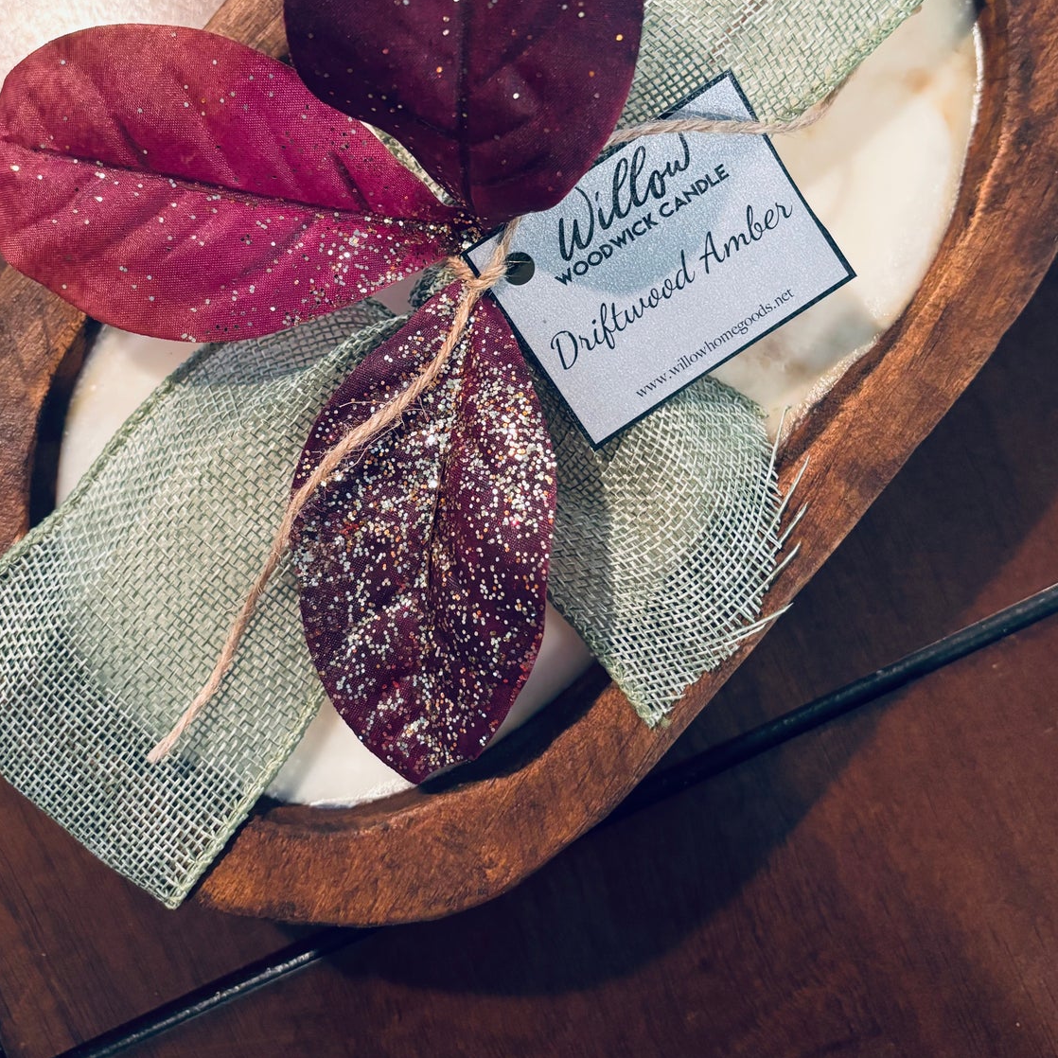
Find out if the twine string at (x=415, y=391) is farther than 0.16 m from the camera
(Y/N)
Y

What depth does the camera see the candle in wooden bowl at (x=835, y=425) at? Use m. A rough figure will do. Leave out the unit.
0.30

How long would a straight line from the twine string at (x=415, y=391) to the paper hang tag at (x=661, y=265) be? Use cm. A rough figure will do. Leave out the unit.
5

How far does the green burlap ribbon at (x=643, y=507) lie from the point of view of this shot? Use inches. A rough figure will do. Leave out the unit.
11

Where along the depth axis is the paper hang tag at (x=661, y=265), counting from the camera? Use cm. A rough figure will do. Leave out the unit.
29

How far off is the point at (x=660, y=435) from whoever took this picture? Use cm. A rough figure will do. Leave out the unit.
29

